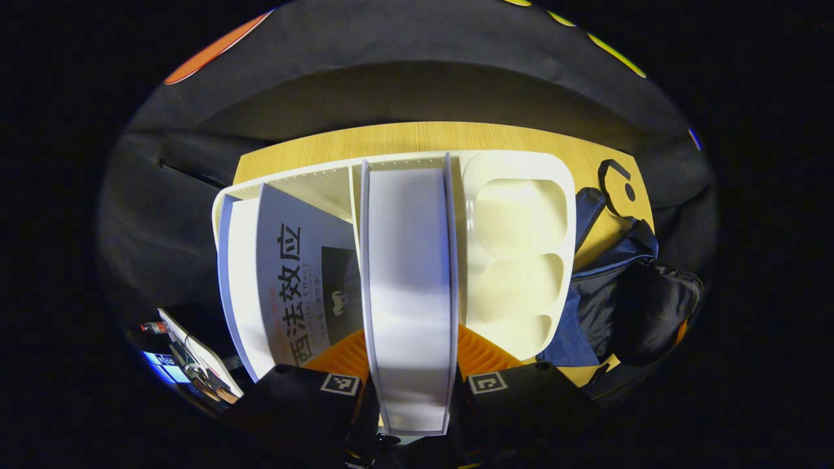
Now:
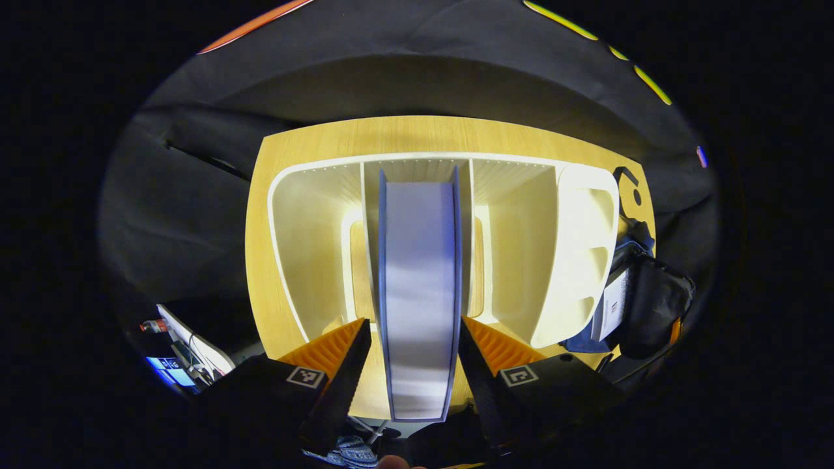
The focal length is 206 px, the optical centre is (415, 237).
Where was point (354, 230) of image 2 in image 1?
hidden
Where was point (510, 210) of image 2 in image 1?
hidden
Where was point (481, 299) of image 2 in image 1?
hidden
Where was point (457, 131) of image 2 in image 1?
[409, 136]
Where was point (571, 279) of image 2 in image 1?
[511, 292]
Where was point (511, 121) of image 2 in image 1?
[470, 120]
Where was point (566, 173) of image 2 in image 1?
[480, 163]
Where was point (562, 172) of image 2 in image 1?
[473, 162]
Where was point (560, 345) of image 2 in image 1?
[538, 360]
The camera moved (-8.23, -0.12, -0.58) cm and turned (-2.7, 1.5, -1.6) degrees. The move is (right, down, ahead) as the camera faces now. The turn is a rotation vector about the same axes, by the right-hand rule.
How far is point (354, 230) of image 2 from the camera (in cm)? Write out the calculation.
Match in image 1: hidden, so can't triangulate
Depth by eye ≈ 28.9 cm
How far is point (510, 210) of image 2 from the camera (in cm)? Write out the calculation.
Match in image 1: hidden, so can't triangulate
Depth by eye ≈ 22.9 cm
